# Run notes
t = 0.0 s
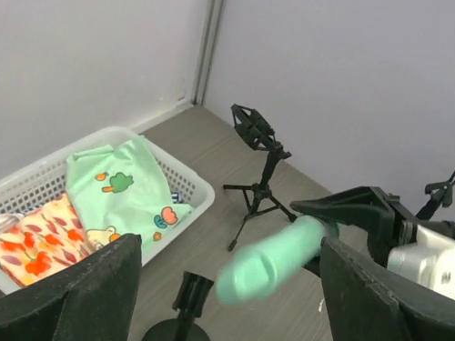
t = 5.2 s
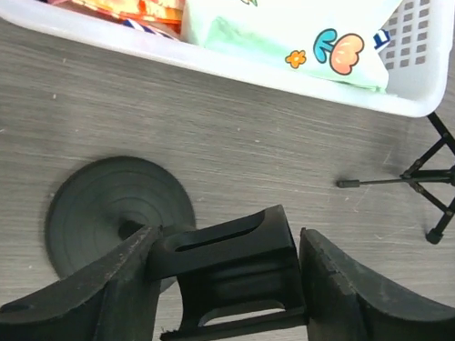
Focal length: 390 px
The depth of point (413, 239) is 468 mm.
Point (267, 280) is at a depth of 126 mm.
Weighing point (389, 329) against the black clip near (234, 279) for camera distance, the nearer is point (389, 329).
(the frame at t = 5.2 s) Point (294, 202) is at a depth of 385 mm.
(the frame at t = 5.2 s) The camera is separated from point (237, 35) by 281 mm.
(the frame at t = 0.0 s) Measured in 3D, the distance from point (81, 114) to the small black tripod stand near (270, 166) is 402 mm.
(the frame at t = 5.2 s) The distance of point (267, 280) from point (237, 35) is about 202 mm.
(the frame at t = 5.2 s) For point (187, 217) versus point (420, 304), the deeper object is point (187, 217).
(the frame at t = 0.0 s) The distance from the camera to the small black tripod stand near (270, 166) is 708 mm.
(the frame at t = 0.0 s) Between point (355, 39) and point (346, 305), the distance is 764 mm.
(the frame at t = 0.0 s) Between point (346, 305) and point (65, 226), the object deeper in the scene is point (65, 226).
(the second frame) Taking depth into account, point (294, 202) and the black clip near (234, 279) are 265 mm apart.
